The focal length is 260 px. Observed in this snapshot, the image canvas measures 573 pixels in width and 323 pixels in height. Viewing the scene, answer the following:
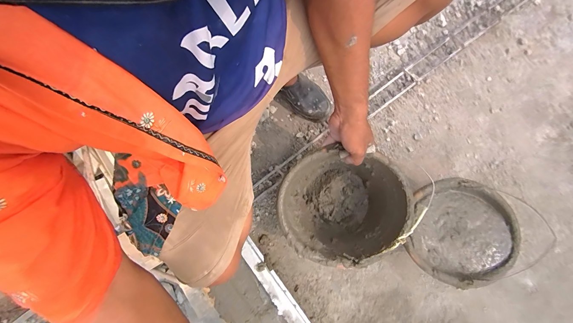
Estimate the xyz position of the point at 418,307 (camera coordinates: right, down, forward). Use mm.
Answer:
(364, 400, 702)

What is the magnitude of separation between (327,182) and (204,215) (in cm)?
37.1

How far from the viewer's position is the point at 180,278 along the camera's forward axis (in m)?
0.444

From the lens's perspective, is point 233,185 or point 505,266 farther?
point 505,266

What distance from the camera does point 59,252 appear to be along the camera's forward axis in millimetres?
243

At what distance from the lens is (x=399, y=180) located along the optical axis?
55.8 cm

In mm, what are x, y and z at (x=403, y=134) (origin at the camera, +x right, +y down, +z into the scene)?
(361, -85, 789)

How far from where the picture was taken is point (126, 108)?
0.215m

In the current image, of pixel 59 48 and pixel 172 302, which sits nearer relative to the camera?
pixel 59 48

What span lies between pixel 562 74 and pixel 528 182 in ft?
1.286

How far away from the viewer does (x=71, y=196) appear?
0.254 meters

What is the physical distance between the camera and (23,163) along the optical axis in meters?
0.200

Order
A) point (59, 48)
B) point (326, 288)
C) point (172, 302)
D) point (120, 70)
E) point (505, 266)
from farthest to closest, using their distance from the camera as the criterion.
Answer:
point (326, 288)
point (505, 266)
point (172, 302)
point (120, 70)
point (59, 48)

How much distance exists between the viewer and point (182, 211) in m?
0.418

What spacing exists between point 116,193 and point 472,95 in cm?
100.0

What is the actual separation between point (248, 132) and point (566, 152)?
3.208ft

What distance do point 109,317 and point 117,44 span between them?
31.8 cm

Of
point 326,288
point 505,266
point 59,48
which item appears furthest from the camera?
point 326,288

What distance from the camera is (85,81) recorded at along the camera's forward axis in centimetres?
18.5

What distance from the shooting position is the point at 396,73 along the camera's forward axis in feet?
2.715

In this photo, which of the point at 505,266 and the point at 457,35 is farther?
the point at 457,35

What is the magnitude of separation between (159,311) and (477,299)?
2.639 ft

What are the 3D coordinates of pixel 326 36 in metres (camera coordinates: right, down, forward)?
(0.062, -0.192, 0.394)
